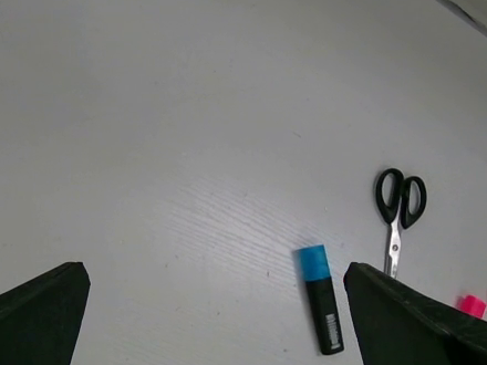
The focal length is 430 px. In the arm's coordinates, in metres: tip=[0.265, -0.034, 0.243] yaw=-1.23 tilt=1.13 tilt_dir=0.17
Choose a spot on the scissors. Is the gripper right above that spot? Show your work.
Scissors: pixel (396, 212)
Spot straight below the gripper: (132, 298)
Gap right in the image ~ 0.277 m
Gap up in the image ~ 0.095 m
Image right, in the arm's axes = (cos(yaw), sin(yaw)) = (cos(-1.23), sin(-1.23)) = (0.334, -0.942)
Image up, in the arm's axes = (-sin(yaw), cos(yaw)) = (0.942, 0.334)
Move = gap right * image right + gap up * image up = 0.277 * (0.334, -0.942) + 0.095 * (0.942, 0.334) = (0.182, -0.229) m
New position = tip + move = (0.265, -0.034) + (0.182, -0.229) = (0.447, -0.263) m
Distance to move = sqrt(0.182**2 + (-0.229)**2) = 0.293 m
Lined up (within 0.02 m)? 0.293 >= 0.02, so no
